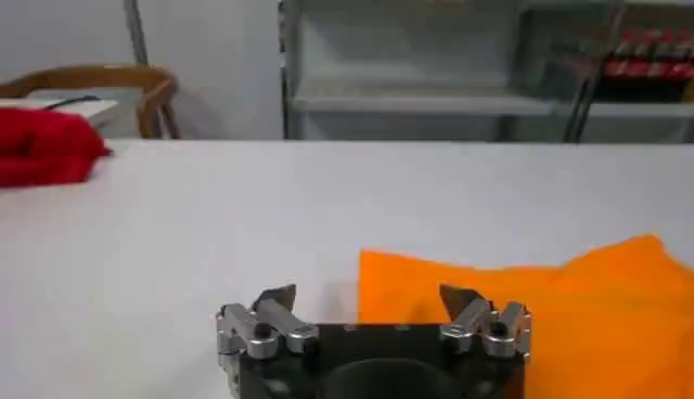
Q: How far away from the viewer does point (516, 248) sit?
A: It's about 34.4cm away.
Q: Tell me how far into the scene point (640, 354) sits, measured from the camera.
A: 23.8cm.
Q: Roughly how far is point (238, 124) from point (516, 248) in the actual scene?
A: I'd say 162.7cm.
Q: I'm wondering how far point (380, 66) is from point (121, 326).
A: Straight line: 144.3cm.
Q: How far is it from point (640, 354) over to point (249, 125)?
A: Roughly 172.6cm.
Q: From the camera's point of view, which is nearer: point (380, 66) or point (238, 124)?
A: Point (380, 66) is closer to the camera.
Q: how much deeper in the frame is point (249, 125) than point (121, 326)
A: I'd say 150.5cm.
